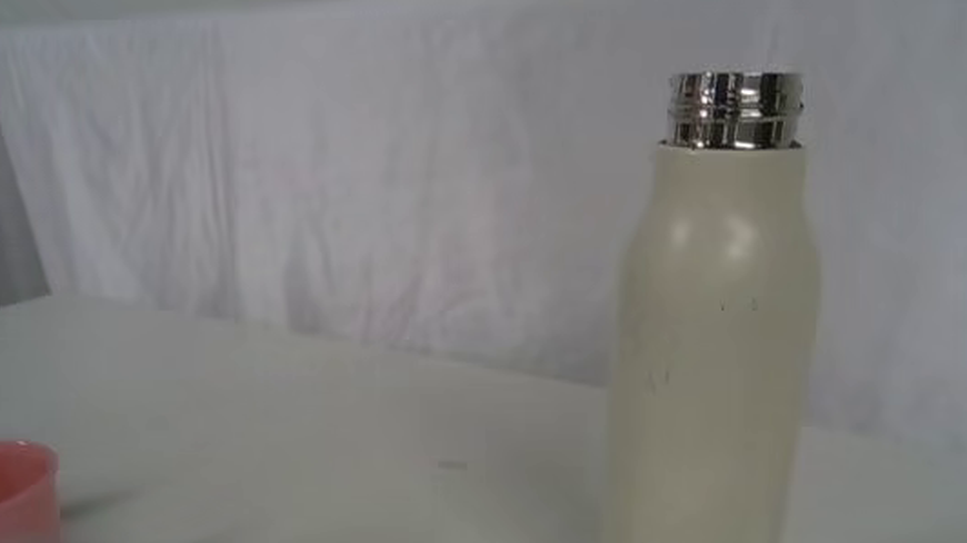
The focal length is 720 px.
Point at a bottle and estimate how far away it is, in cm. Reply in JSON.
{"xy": [718, 280], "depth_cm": 21.8}
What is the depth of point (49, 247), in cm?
93.2
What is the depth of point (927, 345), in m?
0.510
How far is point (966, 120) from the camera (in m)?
0.462
